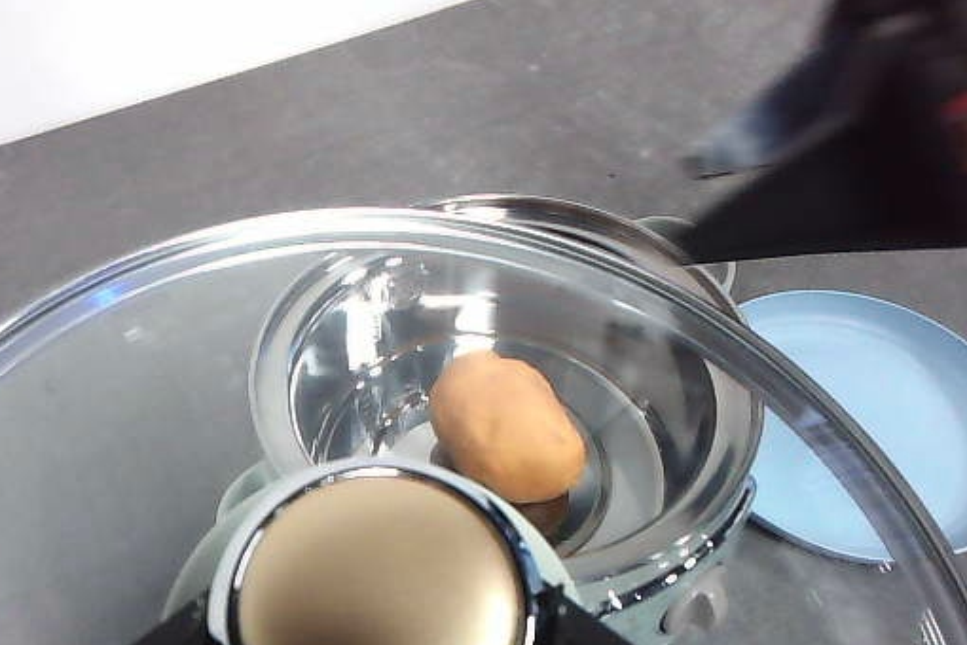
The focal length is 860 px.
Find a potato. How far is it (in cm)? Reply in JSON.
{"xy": [509, 422], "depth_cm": 44.7}
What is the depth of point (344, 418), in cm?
43.8
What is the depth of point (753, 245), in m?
0.24
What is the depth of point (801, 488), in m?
0.51
